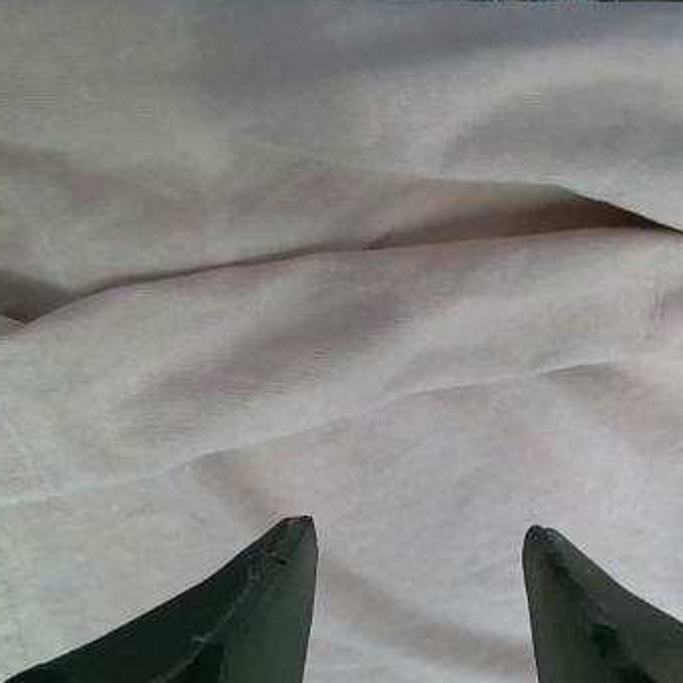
Q1. Along the direction of approach, how far does the cloth seen at (160, 272) lie ahead of the tips?
A1. 2.7 in more.

Q2. Is my end effector aligned on the cloth seen at (160, 272) inside 1 in? (Y/N)
A2. N.

